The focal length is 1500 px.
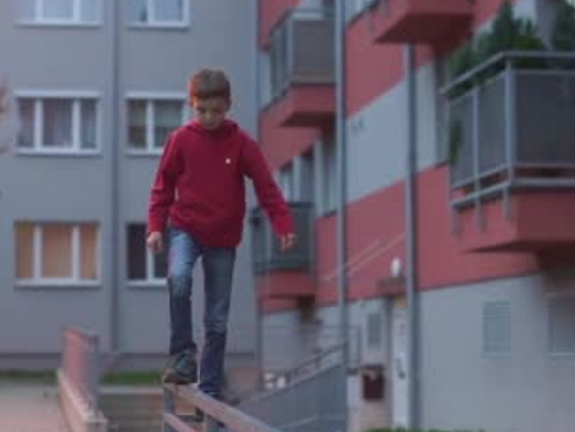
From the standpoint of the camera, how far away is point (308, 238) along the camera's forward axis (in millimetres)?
27555

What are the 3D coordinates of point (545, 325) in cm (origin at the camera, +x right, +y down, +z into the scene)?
(280, 119, 1630)

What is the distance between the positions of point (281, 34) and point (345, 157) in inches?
114

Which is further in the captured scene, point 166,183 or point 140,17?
point 140,17

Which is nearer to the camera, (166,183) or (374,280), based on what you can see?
(166,183)

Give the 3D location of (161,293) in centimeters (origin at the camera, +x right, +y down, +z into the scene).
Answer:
(-297, 182, 3512)

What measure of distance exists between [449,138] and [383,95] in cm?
645

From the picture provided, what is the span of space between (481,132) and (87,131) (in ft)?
69.7

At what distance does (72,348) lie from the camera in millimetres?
22008

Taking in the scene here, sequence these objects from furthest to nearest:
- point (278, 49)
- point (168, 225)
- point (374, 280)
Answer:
point (278, 49) > point (374, 280) > point (168, 225)

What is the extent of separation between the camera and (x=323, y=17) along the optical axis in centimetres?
2637

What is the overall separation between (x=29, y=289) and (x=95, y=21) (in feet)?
21.4

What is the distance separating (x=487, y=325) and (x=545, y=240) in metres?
3.71

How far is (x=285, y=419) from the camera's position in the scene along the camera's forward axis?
1954 cm

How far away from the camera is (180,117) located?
35.8 meters

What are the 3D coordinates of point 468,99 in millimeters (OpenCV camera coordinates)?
(1880, -1214, 15650)

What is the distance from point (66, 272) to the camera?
115ft

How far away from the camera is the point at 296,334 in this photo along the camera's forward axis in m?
24.1

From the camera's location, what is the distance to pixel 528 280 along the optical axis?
55.3 feet

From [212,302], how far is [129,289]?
1092 inches

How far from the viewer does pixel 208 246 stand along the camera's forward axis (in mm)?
7498

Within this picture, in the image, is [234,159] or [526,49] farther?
[526,49]

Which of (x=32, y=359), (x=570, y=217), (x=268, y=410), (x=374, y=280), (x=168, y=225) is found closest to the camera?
(x=168, y=225)
